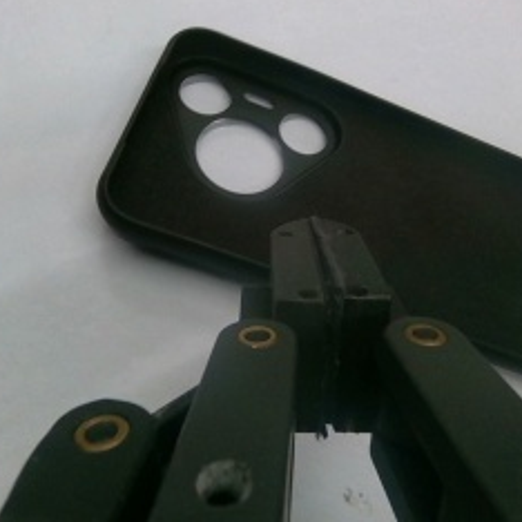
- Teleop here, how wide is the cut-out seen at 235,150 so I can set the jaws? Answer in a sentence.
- From the image, the width of the cut-out seen at 235,150 is estimated at 28 mm.
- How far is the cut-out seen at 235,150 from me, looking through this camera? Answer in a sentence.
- The camera sees the cut-out seen at 235,150 at a depth of 160 mm.
